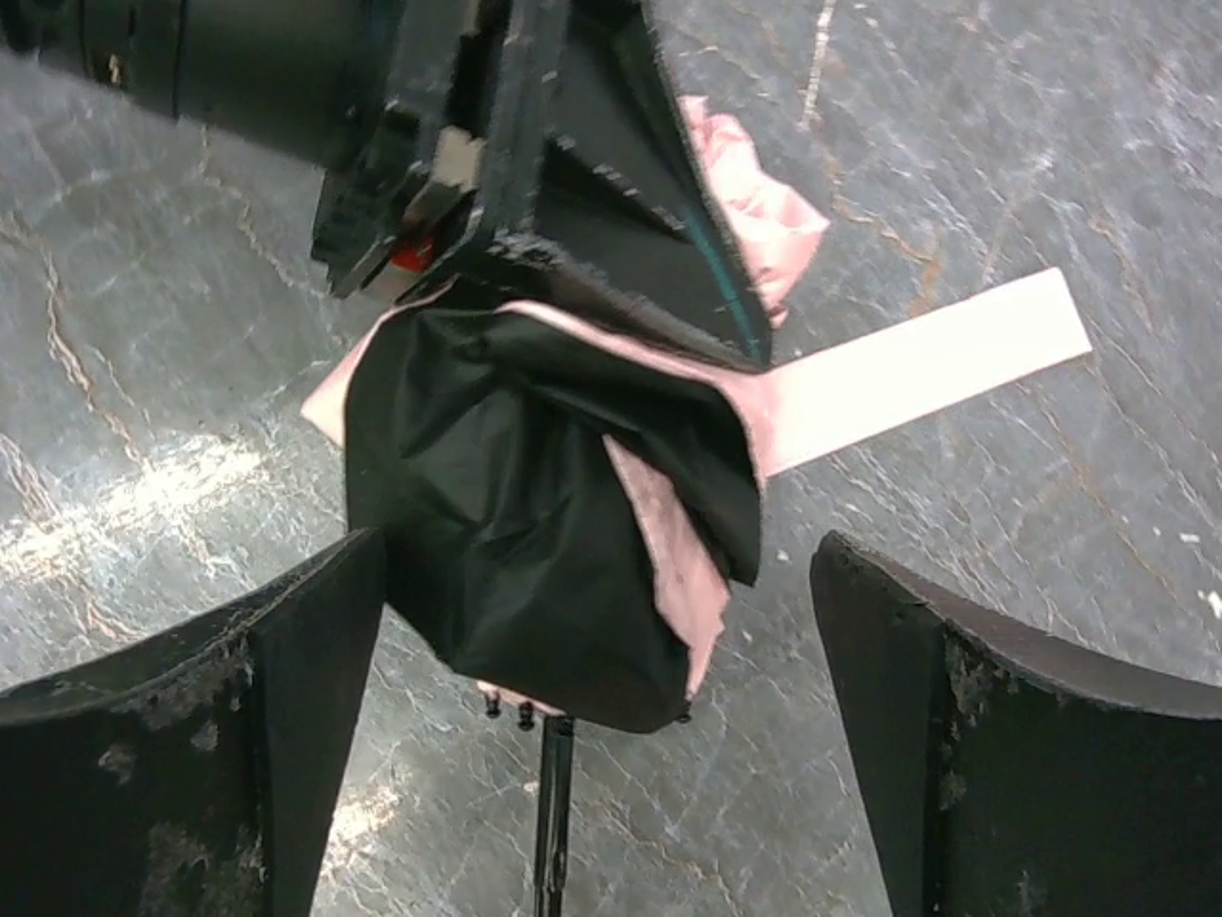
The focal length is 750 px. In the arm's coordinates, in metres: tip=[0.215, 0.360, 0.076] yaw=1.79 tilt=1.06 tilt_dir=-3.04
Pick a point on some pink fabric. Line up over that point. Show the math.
Pink fabric: pixel (778, 228)
Where the gripper would land: (597, 549)
Error right in the image ≈ 0.048 m
Error up in the image ≈ 0.079 m
Image right, in the arm's axes = (cos(yaw), sin(yaw)) = (cos(1.79), sin(1.79)) = (-0.217, 0.976)
Image up, in the arm's axes = (-sin(yaw), cos(yaw)) = (-0.976, -0.217)
Move = error right × image right + error up × image up = 0.048 × (-0.217, 0.976) + 0.079 × (-0.976, -0.217) = (-0.088, 0.030) m
Goal = tip + move = (0.215, 0.360) + (-0.088, 0.030) = (0.127, 0.390) m
Distance to move = √((-0.088)² + 0.030²) = 0.093 m
Lined up before moving (within 0.02 m)? 0.093 ≥ 0.02, so no
